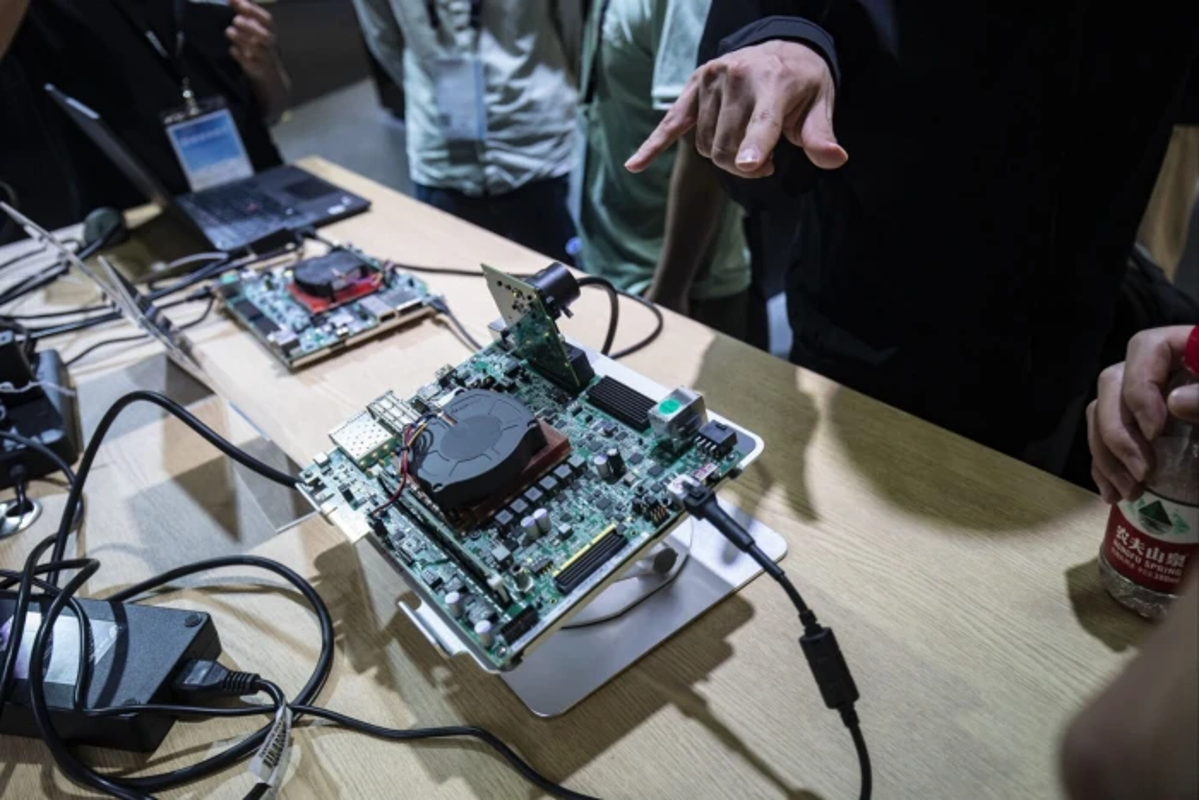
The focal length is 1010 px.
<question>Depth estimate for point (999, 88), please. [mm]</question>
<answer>736 millimeters</answer>
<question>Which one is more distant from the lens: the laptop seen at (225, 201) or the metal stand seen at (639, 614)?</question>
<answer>the laptop</answer>
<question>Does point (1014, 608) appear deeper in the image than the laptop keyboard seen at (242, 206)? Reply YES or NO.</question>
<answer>NO</answer>
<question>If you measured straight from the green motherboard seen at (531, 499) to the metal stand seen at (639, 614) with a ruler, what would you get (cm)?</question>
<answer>10.4 centimeters</answer>
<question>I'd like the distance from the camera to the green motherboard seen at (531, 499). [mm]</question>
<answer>581 millimeters</answer>
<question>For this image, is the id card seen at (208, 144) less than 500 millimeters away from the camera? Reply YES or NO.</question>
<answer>NO</answer>
